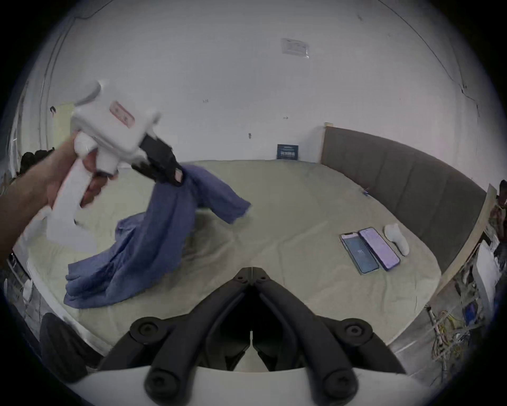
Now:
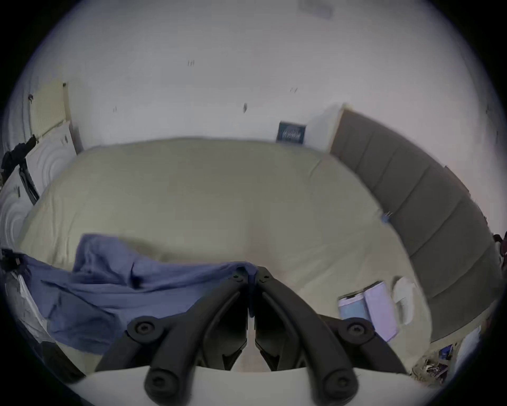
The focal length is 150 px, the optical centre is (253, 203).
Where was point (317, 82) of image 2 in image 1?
[302, 108]
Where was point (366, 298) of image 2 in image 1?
[362, 235]
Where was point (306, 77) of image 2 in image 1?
[293, 106]
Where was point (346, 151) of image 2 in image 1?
[331, 157]
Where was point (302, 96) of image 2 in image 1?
[292, 122]
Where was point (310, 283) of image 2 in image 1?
[316, 228]
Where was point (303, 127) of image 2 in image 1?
[296, 146]
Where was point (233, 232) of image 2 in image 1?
[257, 206]
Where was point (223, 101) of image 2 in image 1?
[232, 130]
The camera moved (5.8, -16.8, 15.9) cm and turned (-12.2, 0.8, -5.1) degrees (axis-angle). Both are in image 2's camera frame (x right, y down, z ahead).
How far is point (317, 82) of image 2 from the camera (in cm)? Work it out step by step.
In image 1: (302, 108)
Lens distortion: too large to triangulate
Depth by eye ~ 63.2 cm
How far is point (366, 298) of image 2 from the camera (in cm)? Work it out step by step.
In image 1: (362, 235)
Lens distortion: too large to triangulate
Depth by eye ~ 23.4 cm
